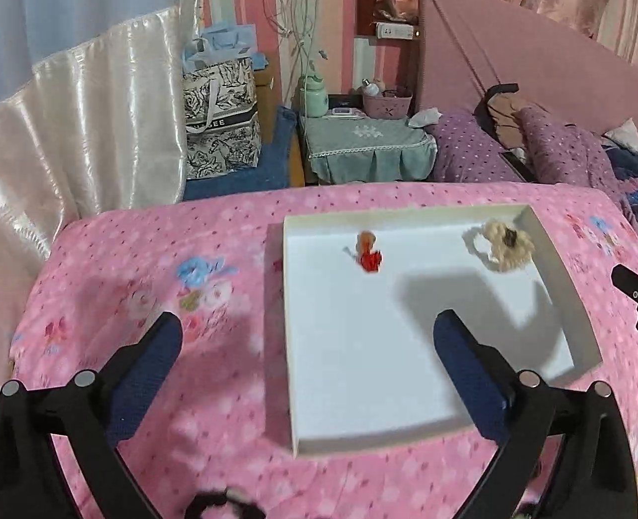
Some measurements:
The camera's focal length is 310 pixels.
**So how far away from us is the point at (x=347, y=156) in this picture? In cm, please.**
Approximately 96.1 cm.

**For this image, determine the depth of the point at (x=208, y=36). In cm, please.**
Depth: 79.8 cm.

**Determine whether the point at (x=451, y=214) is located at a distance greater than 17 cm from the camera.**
yes

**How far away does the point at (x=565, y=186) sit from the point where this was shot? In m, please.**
Its depth is about 0.429 m.

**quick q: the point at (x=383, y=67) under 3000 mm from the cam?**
yes

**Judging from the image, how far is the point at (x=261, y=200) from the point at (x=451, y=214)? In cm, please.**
Straight line: 23.6 cm.

